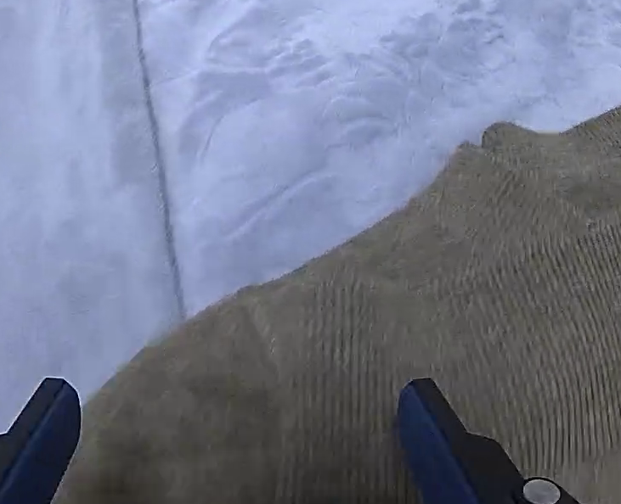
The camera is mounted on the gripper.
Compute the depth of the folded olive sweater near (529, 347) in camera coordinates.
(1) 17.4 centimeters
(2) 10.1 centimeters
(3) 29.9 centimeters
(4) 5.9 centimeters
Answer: 1
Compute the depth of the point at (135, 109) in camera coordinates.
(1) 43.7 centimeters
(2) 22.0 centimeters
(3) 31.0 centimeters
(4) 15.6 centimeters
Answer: 2
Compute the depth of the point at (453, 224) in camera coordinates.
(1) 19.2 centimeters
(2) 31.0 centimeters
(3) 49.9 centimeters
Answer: 1
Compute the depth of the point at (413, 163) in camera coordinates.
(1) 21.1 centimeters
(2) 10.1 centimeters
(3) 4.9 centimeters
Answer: 1
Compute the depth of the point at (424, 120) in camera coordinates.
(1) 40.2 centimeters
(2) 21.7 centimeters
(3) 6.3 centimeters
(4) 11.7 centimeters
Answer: 2
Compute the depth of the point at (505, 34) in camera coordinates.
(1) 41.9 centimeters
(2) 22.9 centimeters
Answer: 2
